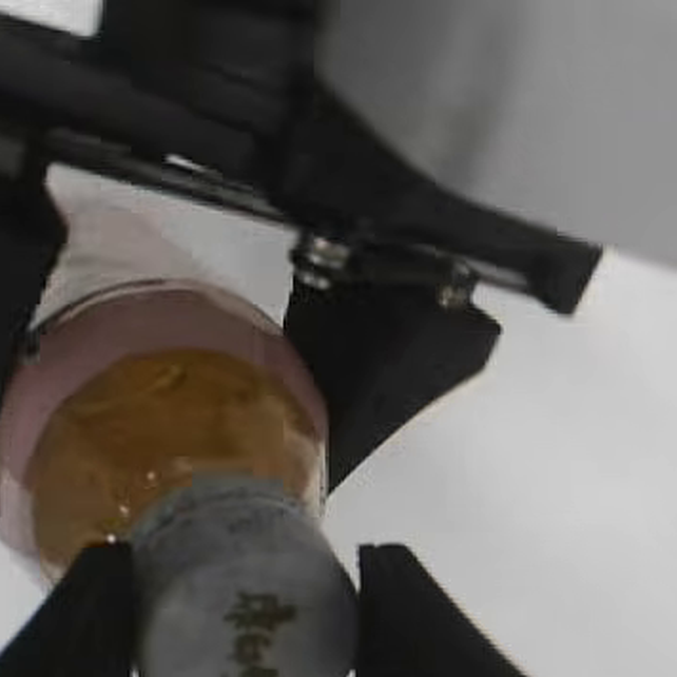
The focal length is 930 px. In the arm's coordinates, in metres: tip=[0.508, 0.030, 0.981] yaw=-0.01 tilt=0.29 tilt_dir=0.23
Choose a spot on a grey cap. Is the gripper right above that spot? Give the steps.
Grey cap: at (250, 638)
Going straight down, the gripper lands at: (248, 616)
Error right in the picture: about -0.004 m
Error up in the picture: about 0.005 m (measured in the arm's xy plane; from this camera angle, the point appears below the landing spot)
Picture right, in the arm's axes = (cos(yaw), sin(yaw)) = (cos(-0.01), sin(-0.01)) = (1.000, -0.010)
Picture up, in the arm's axes = (-sin(yaw), cos(yaw)) = (0.010, 1.000)
Move = error right * picture right + error up * picture up = -0.004 * (1.000, -0.010) + 0.005 * (0.010, 1.000) = (-0.004, 0.005) m
Target = tip + move = (0.508, 0.030) + (-0.004, 0.005) = (0.504, 0.035) m
Distance to move = sqrt((-0.004)^2 + 0.005^2) = 0.006 m
Lined up (within 0.02 m)? 0.006 < 0.02, so yes
